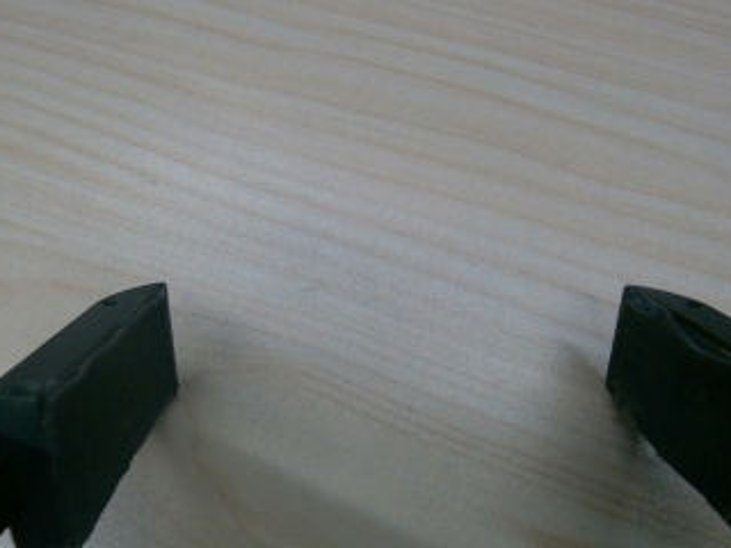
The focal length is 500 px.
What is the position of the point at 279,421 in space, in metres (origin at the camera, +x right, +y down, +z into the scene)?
(-0.019, 0.033, 0.110)

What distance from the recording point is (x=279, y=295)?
4.83 inches

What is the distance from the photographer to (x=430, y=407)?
112mm

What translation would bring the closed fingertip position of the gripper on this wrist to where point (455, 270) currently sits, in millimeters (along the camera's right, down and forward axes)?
(18, -7, 13)

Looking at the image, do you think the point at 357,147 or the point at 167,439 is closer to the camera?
the point at 167,439

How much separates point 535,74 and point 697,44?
0.054m

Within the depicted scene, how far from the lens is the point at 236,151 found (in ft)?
0.459

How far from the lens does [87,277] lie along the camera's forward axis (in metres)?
0.124

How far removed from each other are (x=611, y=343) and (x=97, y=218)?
0.441ft

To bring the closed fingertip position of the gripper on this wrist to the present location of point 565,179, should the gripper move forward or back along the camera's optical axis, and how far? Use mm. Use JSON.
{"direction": "forward", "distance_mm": 25}

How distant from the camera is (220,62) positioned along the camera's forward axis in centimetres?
15.4

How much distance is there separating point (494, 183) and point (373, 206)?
34mm

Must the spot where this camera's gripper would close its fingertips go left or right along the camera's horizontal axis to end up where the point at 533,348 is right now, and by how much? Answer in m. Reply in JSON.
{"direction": "right", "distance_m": 0.035}

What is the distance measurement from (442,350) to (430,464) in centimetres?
2.6

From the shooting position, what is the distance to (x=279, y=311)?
121 millimetres

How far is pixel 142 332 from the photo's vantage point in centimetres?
7.8

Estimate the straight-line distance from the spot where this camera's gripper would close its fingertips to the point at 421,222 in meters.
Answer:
0.029

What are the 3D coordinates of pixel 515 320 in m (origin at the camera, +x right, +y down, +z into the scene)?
(0.036, 0.011, 0.121)

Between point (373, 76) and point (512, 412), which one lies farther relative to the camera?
point (373, 76)

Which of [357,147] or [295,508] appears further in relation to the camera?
[357,147]

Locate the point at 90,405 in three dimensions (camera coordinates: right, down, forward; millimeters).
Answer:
(-36, 17, 63)

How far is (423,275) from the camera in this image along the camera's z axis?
0.412 feet

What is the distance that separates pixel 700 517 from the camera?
0.332 ft

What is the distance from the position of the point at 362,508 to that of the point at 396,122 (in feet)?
0.337
